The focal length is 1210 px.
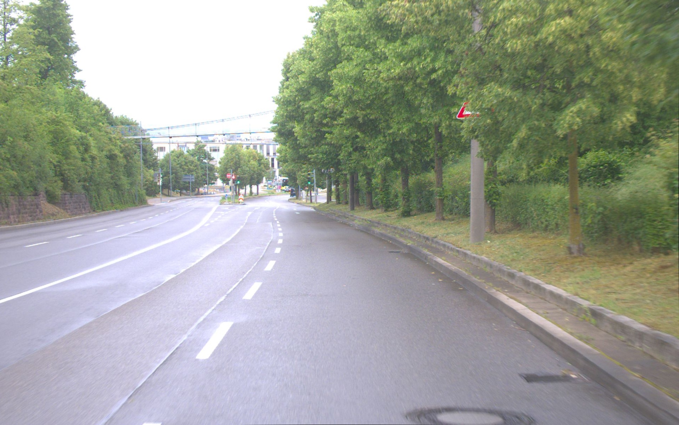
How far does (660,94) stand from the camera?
1614 centimetres

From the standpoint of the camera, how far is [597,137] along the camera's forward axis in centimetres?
1654

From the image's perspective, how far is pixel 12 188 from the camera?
45.6 metres

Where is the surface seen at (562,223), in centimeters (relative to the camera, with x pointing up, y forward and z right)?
(-29, 2360, 439)

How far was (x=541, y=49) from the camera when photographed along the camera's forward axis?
53.6 ft

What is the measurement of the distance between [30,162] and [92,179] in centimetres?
2186

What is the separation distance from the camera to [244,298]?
17.0 metres

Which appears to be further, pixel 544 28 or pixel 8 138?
pixel 8 138

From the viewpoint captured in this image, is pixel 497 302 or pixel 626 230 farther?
pixel 626 230

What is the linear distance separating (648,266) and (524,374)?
6.51 m

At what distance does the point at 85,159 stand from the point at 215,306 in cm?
5174

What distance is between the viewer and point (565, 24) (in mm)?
16186

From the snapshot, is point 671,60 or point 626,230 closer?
point 671,60

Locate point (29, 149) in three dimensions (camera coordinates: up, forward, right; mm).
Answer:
(2309, 48149, -12207)

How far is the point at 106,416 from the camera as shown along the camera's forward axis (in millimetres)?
8236

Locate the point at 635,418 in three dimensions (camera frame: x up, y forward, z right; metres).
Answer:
(-1.44, 8.36, 2.06)

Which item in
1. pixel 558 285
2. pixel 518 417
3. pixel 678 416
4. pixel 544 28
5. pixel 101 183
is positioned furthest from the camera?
pixel 101 183

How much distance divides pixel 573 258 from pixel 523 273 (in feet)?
2.89

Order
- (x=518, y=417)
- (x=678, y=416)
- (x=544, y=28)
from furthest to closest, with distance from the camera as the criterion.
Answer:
(x=544, y=28)
(x=518, y=417)
(x=678, y=416)

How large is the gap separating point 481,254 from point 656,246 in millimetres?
5887

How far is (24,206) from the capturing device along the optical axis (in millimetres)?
48422

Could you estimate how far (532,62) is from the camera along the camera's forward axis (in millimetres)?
16725

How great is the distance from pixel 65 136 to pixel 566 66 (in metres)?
51.8
